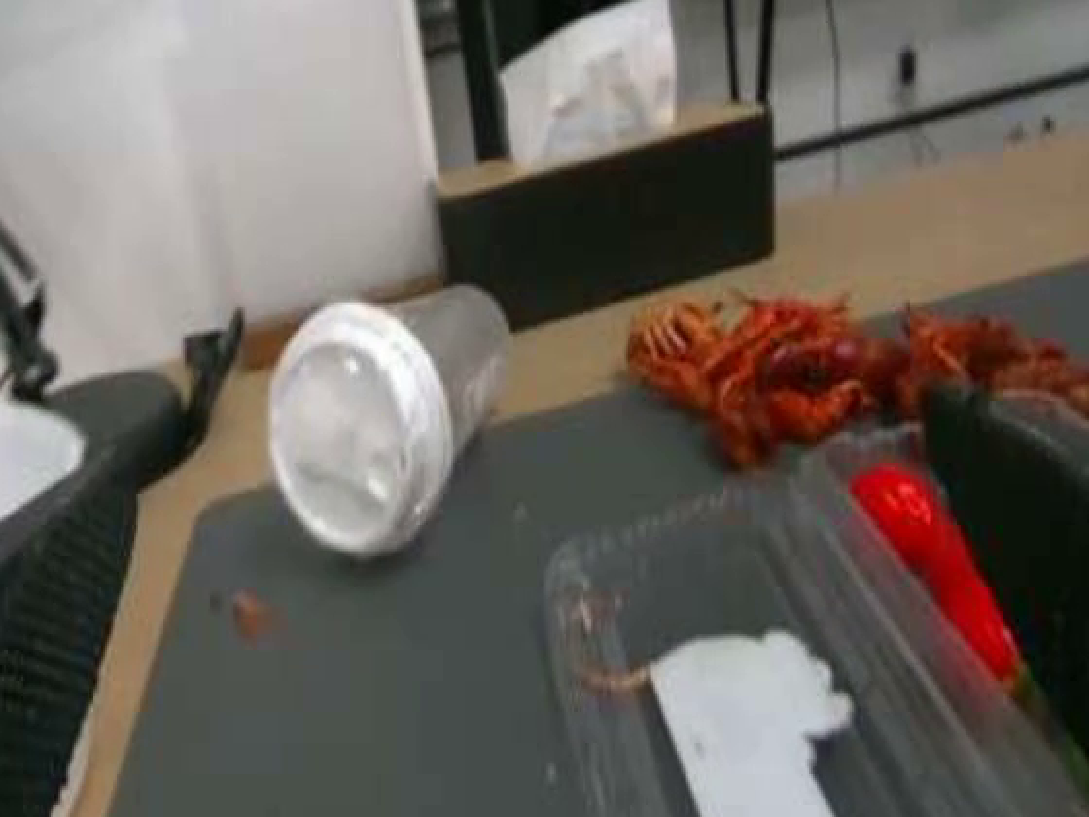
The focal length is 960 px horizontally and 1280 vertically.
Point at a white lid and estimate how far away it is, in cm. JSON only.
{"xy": [362, 448], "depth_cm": 40.9}
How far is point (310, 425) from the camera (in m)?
0.417
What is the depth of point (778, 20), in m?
2.735
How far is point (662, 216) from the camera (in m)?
0.636
